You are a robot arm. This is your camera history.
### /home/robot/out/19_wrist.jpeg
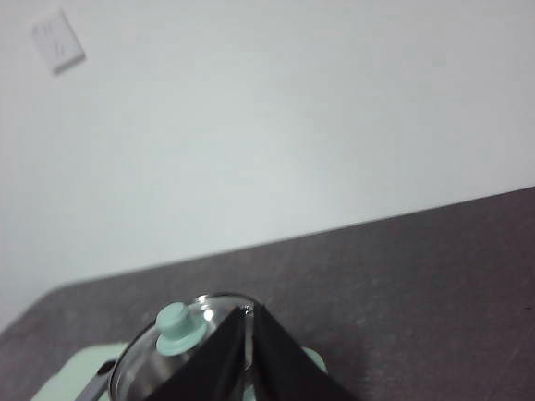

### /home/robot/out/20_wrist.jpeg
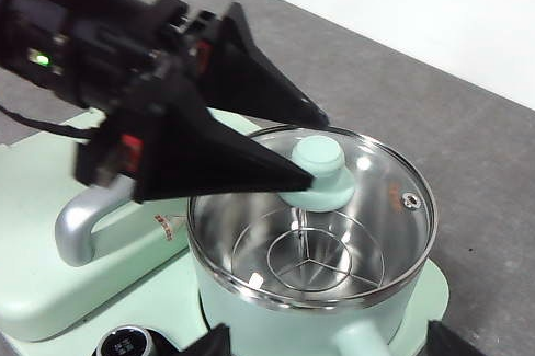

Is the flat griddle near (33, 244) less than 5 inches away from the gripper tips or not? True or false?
False
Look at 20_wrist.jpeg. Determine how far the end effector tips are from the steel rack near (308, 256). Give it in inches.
About 9.1 inches
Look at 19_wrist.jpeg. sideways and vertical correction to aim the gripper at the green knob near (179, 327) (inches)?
2.3 inches left / 5.7 inches down
